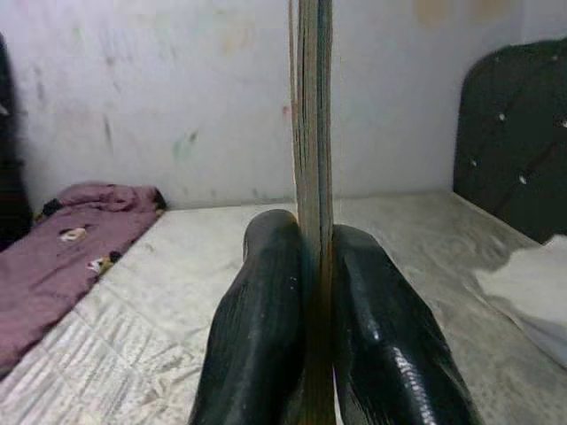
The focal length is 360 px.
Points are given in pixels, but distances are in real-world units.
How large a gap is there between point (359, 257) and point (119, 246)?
4.111 feet

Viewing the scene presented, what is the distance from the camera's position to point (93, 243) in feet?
3.95

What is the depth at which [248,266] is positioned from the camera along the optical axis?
72mm

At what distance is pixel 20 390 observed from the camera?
67.5cm

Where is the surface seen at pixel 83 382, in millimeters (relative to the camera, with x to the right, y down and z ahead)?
(-386, 326, 681)

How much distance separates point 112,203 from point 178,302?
761 millimetres

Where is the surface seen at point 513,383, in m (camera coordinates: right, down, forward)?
(0.392, 0.295, 0.615)

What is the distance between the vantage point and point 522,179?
3.644 feet

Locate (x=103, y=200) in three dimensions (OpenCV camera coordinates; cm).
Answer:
(-75.2, -4.9, 147.0)

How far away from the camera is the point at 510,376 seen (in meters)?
0.63

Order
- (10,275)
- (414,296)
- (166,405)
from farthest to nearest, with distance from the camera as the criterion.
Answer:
(10,275)
(166,405)
(414,296)

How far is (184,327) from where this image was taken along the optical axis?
814mm

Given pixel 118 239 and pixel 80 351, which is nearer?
pixel 80 351

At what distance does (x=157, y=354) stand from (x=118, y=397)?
109 millimetres

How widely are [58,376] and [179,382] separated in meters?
0.25

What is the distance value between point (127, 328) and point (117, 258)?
1.281ft

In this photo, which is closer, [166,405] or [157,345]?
[166,405]

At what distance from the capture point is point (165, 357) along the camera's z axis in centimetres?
72.8

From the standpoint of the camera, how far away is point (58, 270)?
3.438ft

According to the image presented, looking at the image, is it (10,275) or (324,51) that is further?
(10,275)

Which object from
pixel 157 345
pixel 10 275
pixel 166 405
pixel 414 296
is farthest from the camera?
pixel 10 275

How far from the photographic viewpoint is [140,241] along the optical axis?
1268 mm

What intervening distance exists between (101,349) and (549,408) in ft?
2.75
